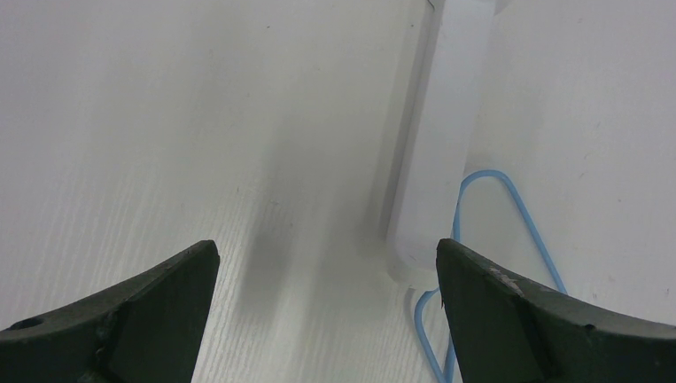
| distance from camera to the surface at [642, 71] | 23.7 cm |
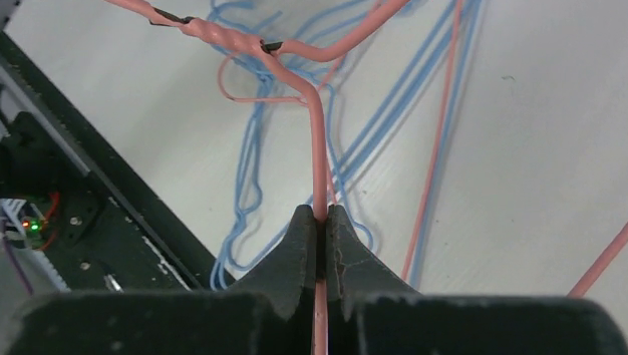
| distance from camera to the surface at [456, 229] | 36.8 cm |
